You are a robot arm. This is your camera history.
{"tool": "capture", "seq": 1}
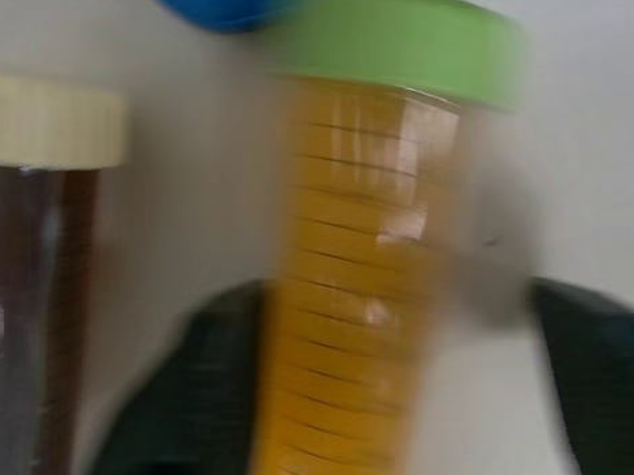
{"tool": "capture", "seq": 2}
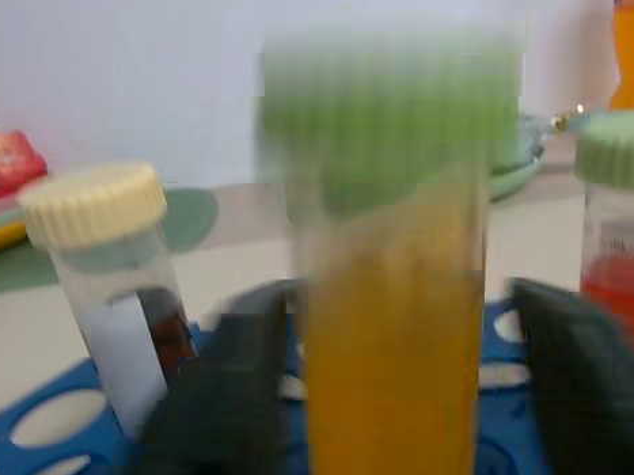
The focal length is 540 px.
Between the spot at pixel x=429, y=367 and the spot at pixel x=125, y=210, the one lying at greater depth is the spot at pixel x=125, y=210.
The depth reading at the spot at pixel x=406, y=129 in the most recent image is 69 mm.
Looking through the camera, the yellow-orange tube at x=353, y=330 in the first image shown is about 84 mm away.
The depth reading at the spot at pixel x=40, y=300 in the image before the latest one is 92 mm.
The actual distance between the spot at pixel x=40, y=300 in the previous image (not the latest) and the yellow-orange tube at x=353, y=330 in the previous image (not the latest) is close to 53 mm.
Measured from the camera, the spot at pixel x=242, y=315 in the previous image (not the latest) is 85 mm away.
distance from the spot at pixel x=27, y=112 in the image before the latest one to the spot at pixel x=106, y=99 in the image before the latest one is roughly 12 mm
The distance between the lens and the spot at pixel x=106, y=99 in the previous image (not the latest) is 88 mm.
